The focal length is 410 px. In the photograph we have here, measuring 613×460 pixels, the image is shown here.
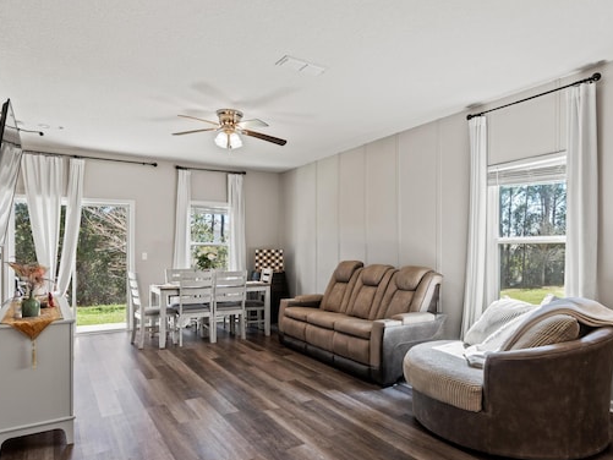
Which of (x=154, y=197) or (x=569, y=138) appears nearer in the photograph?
(x=569, y=138)

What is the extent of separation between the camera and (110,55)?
3245mm

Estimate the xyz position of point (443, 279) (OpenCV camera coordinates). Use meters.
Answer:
(1.52, 0.55, 4.46)

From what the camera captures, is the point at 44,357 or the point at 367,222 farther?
the point at 367,222

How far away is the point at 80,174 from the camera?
634 cm

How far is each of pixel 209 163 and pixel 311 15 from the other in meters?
4.97

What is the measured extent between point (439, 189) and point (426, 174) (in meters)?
0.29

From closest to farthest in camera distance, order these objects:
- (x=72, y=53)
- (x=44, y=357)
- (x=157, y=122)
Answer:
(x=44, y=357) → (x=72, y=53) → (x=157, y=122)

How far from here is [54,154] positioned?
624 cm

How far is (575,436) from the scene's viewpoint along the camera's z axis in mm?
2299

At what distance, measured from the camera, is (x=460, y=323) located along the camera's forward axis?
4.20m

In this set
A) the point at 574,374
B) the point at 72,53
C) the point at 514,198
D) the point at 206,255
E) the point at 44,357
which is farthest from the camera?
the point at 206,255

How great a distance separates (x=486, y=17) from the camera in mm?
2557

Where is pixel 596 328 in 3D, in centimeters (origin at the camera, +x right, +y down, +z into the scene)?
(183, 62, 246)

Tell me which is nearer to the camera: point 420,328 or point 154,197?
point 420,328

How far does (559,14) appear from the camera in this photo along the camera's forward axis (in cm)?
249

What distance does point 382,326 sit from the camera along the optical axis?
3.80 metres

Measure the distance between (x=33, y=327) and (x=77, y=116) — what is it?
2922 millimetres

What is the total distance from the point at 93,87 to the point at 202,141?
1.88 metres

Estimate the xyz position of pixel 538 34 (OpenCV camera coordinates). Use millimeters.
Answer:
(1589, -1331, 2739)

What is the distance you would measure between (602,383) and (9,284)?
6.78 m

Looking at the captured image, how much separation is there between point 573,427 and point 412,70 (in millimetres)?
2798

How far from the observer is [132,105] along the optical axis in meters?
4.35
